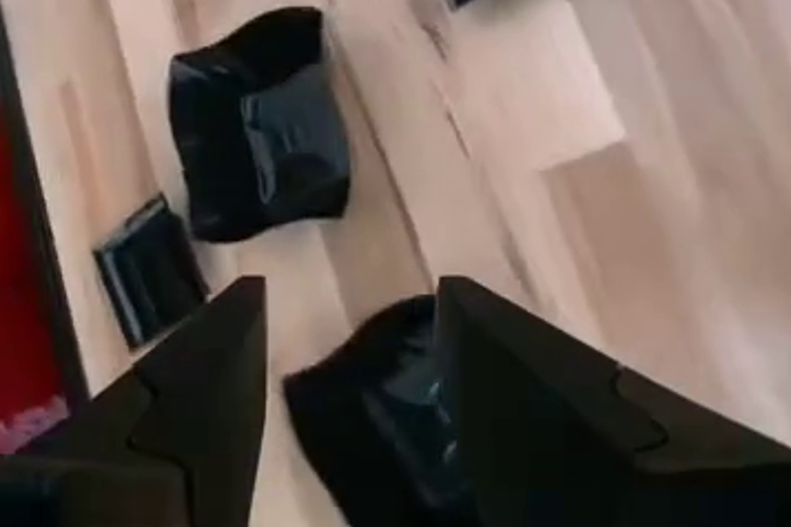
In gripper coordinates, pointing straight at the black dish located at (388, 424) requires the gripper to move down.
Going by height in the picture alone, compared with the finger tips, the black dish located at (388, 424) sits lower.
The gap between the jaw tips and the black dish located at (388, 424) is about 20.0 centimeters.
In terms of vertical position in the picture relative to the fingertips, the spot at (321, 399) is further down.
